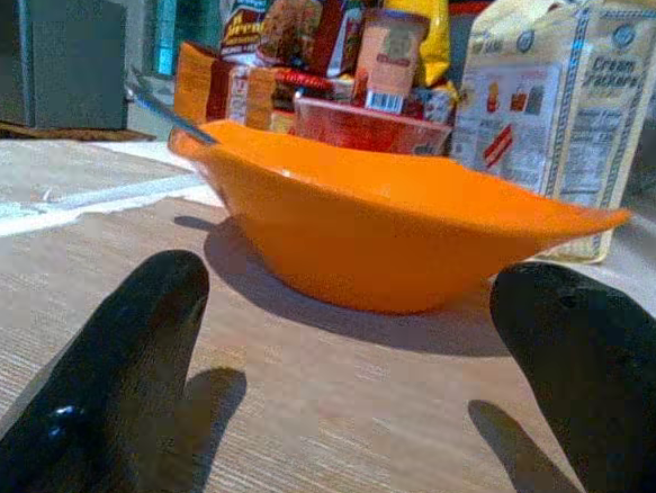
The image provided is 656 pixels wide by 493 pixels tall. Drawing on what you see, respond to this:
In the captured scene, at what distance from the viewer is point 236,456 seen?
10.2cm

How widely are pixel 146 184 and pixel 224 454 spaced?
28.0 centimetres

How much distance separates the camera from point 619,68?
0.312m

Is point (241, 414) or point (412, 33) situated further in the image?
point (412, 33)

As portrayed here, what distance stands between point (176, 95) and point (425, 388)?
1.668 ft

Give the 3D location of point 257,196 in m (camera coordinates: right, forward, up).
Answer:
(-0.022, 0.139, 0.015)

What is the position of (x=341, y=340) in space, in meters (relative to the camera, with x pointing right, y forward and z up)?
(0.005, 0.162, -0.034)

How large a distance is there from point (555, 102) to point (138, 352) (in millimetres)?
333

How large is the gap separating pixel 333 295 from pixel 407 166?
0.140m

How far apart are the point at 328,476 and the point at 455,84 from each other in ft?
1.470

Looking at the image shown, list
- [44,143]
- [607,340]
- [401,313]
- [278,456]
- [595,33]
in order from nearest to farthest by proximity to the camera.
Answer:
[607,340] < [278,456] < [401,313] < [595,33] < [44,143]

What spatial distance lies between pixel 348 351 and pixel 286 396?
3.6 centimetres

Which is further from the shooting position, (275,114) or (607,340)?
(275,114)

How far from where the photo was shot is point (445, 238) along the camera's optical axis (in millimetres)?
131

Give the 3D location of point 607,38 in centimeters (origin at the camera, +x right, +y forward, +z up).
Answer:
(18.4, 30.3, 13.7)

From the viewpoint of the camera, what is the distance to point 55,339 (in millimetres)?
132

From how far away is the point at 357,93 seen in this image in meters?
0.374

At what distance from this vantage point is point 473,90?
1.307 ft

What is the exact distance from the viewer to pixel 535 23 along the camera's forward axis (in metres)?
0.333

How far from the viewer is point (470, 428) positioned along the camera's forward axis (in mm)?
127

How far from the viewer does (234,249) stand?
0.233 m

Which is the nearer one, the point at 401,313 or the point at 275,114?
the point at 401,313

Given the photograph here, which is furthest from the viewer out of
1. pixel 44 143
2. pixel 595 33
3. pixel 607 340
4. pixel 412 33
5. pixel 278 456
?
pixel 44 143
